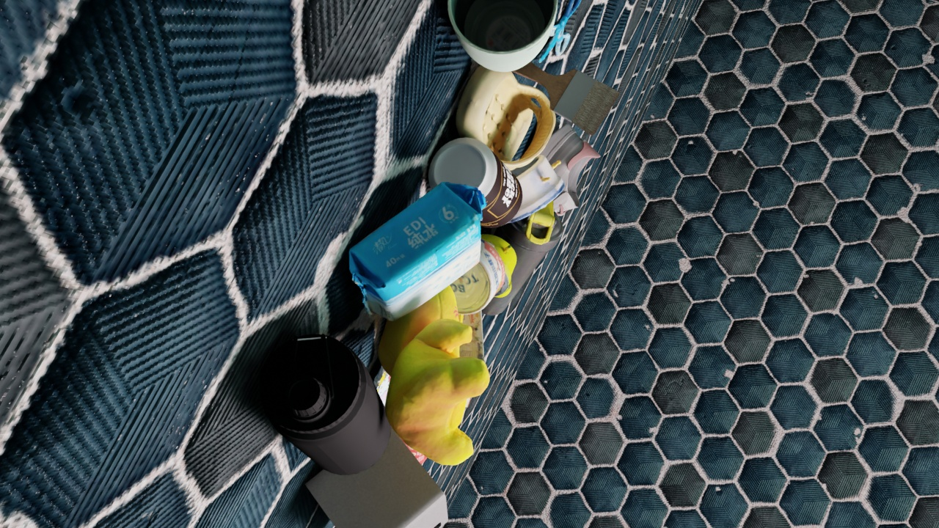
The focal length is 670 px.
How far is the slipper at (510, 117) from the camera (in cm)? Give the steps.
Opposite edges: (463, 91), (547, 142)
Physical size across the line of sight ≈ 11.3 cm
Apparent size = √((547 − 463)² + (142 − 91)²) = 98 px
Distance = focal length × physical size / apparent size = 670 × 11.3 / 98 = 77.3 cm
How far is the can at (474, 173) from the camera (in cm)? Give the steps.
Opposite edges: (437, 151), (517, 212)
Physical size across the line of sight ≈ 10.7 cm
Apparent size = √((517 − 437)² + (212 − 151)²) = 101 px
Distance = focal length × physical size / apparent size = 670 × 10.7 / 101 = 71.0 cm
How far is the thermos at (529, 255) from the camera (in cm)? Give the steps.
Opposite edges: (555, 213), (483, 312)
Physical size across the line of sight ≈ 18.8 cm
Apparent size = √((555 − 483)² + (312 − 213)²) = 122 px
Distance = focal length × physical size / apparent size = 670 × 18.8 / 122 = 103.2 cm
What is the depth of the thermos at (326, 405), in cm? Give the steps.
Opposite edges: (326, 336), (326, 470)
Physical size across the line of sight ≈ 11.7 cm
Apparent size = 470 − 336 = 134 px
Distance = focal length × physical size / apparent size = 670 × 11.7 / 134 = 58.5 cm
